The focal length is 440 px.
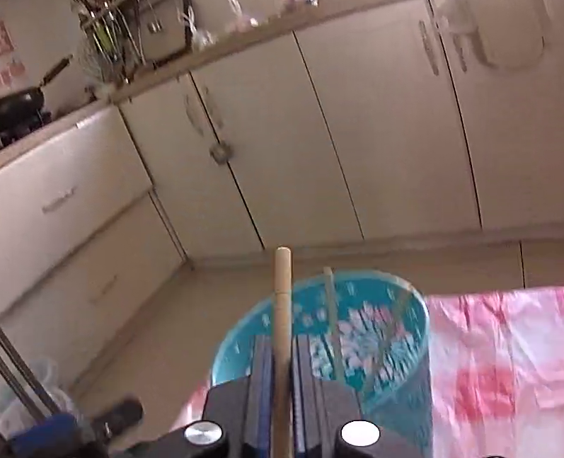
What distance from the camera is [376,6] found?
3.172 ft

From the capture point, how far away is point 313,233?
1.416m

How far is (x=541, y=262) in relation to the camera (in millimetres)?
1041

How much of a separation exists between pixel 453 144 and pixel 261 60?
57.1 centimetres

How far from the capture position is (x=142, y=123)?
143.7cm

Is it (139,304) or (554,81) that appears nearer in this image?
(554,81)

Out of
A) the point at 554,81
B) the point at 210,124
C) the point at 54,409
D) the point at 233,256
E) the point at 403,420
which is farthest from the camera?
the point at 233,256

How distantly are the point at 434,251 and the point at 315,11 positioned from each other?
773 mm

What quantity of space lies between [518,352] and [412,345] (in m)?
0.173

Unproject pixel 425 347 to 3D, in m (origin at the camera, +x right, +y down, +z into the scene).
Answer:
(0.076, 0.062, 0.216)

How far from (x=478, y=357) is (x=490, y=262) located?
2.832 ft

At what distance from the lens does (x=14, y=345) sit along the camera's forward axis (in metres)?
1.024

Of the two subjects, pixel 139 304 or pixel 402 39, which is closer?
pixel 402 39

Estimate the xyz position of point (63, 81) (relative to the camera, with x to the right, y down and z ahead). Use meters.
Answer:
(-1.050, -0.719, 1.827)

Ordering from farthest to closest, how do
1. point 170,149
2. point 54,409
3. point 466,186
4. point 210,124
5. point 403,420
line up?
point 170,149, point 210,124, point 466,186, point 54,409, point 403,420

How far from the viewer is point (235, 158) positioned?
137.3 centimetres

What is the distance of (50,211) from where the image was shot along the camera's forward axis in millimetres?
1168

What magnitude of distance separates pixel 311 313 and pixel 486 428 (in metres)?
0.180

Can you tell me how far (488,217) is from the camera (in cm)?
113.4

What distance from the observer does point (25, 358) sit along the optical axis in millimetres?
1046

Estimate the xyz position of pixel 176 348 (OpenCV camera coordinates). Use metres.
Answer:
(-0.335, 0.378, 1.321)

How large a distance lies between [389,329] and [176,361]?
3.693 ft

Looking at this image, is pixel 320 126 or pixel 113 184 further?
pixel 113 184
